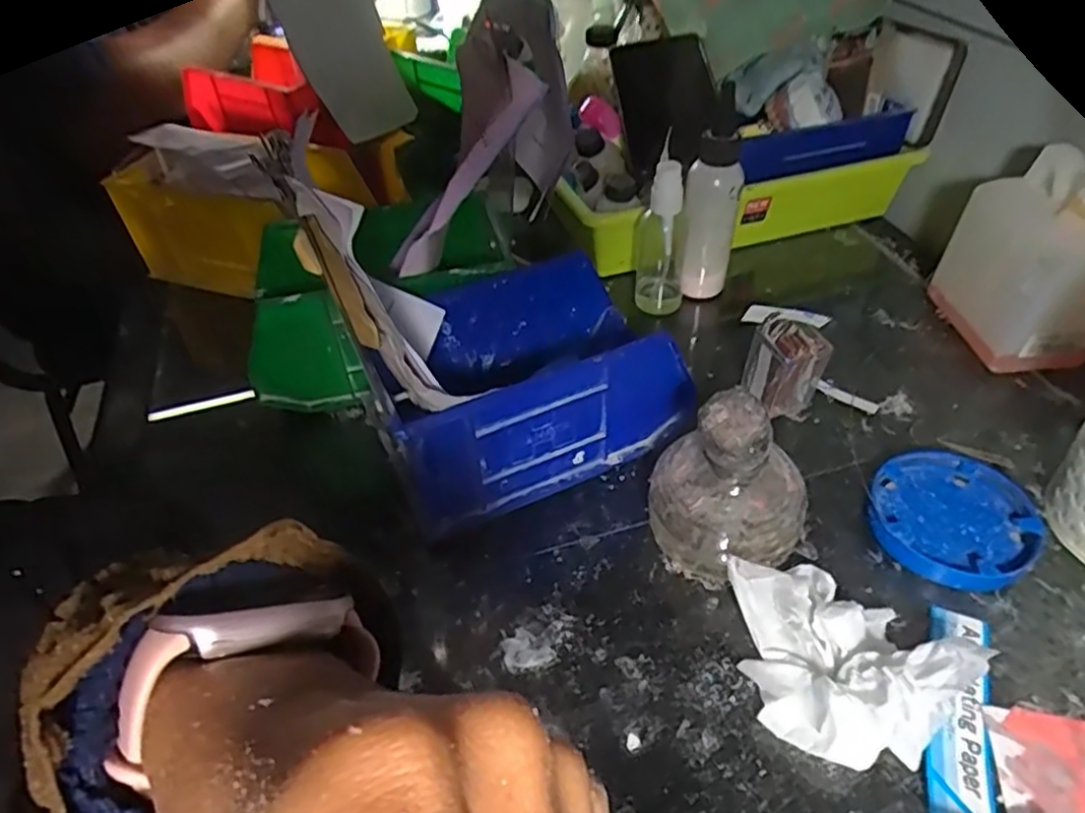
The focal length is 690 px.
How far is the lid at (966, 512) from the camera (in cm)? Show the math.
Edges: (868, 520), (1044, 521)
Physical size ≈ 9.4 cm
Apparent size = √((1044 - 868)² + (521 - 520)²) = 176 px
Distance from the camera = focal length × physical size / apparent size = 690 × 9.4 / 176 = 36.9 cm
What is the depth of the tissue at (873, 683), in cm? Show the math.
Edges: (728, 557), (981, 677)
Physical size ≈ 12.5 cm
Apparent size = √((981 - 728)² + (677 - 557)²) = 280 px
Distance from the camera = focal length × physical size / apparent size = 690 × 12.5 / 280 = 30.8 cm
